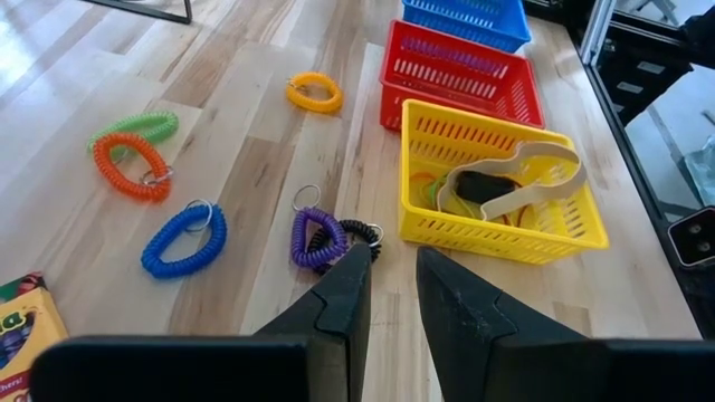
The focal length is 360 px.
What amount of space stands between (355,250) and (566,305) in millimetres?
255

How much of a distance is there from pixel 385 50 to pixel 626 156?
0.311m

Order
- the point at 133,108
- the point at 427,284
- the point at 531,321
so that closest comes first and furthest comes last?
the point at 531,321 → the point at 427,284 → the point at 133,108

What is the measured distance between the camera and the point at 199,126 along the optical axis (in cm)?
30.8

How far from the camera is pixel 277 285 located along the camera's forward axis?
0.800ft

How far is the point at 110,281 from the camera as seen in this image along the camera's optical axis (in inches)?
8.74

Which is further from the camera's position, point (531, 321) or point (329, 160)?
point (329, 160)

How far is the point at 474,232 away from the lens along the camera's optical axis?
9.95 inches

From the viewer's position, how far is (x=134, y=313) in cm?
21.5

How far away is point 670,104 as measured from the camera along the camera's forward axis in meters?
2.361

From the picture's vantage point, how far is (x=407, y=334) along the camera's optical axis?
24.4 centimetres

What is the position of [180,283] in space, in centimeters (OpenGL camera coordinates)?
(-11.5, -5.0, -23.1)

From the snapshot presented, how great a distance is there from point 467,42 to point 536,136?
0.132 m

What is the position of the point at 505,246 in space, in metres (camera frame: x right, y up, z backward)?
(0.108, -0.031, -0.268)

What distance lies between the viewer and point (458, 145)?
0.323 meters

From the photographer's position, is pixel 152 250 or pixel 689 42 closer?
pixel 152 250

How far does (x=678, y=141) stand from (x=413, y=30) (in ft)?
8.618
